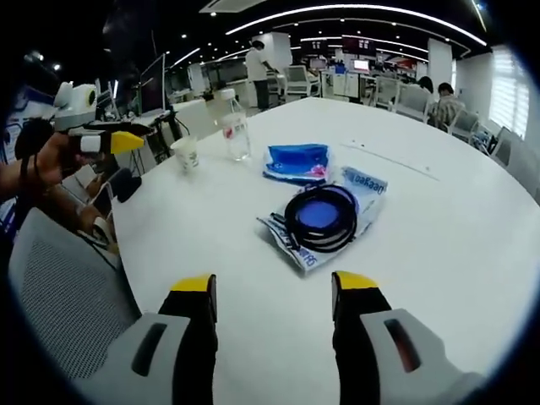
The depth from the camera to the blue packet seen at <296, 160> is 354 mm.
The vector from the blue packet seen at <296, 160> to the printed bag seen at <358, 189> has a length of 138 mm.
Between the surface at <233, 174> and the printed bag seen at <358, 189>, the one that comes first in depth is the printed bag seen at <358, 189>.
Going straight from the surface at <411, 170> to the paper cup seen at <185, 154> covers 541 mm.
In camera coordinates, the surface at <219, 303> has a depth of 185 mm.
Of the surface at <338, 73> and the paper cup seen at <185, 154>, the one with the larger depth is the surface at <338, 73>.
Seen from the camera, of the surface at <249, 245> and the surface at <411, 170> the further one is the surface at <411, 170>.
